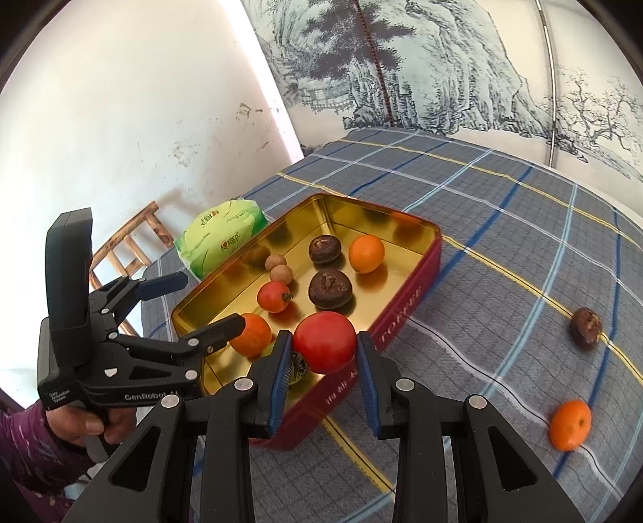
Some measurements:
**Question:** If a function returns true when its first argument is nearer the camera, does `check(the orange at (367, 249), the red fruit at (324, 336))` return true?
[1] no
[2] yes
**Answer:** [1]

**Question:** With scissors working down from the picture's top, which of the red fruit at (324, 336) or the orange at (367, 249) do they reach first?
[1] the red fruit
[2] the orange
**Answer:** [2]

**Question:** Under the convention that brightness falls off with distance from the lens in a depth image, which object shows up more dimly, the orange at (367, 249) or the red fruit at (324, 336)?
[1] the orange
[2] the red fruit
**Answer:** [1]

